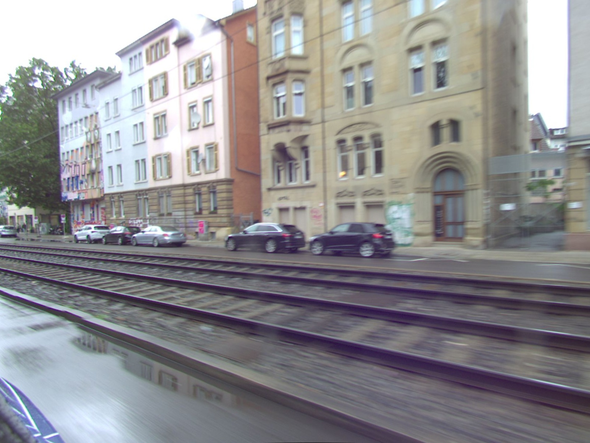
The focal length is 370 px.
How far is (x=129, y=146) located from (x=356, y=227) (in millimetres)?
27567

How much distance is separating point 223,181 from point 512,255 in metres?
19.2

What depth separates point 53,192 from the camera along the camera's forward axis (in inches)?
2321

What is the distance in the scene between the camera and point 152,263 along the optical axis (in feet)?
38.7

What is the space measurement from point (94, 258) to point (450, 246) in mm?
14275

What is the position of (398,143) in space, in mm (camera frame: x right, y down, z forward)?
(5084, -3698, 17774)

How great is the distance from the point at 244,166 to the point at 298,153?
7.29 m

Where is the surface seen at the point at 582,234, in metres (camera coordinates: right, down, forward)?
(10.66, 0.47, 13.12)

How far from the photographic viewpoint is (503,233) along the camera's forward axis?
56.7 ft

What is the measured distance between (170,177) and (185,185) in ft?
6.07

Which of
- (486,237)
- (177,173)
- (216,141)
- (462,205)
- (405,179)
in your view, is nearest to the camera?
(486,237)

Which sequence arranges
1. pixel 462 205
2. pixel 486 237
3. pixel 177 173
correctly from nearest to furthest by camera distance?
1. pixel 486 237
2. pixel 462 205
3. pixel 177 173

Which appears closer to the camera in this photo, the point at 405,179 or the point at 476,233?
the point at 476,233

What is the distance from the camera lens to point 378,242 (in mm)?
14480

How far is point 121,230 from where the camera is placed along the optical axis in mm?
28468

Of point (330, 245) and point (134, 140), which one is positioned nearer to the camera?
point (330, 245)

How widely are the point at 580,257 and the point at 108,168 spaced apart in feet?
129

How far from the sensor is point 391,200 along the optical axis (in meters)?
18.1

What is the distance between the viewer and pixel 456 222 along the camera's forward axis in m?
16.7

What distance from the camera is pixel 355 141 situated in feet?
64.6

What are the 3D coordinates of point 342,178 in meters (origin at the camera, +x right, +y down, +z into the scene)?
(2.60, -2.27, 19.93)

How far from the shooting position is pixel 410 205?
57.4 ft

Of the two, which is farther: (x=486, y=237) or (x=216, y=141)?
(x=216, y=141)
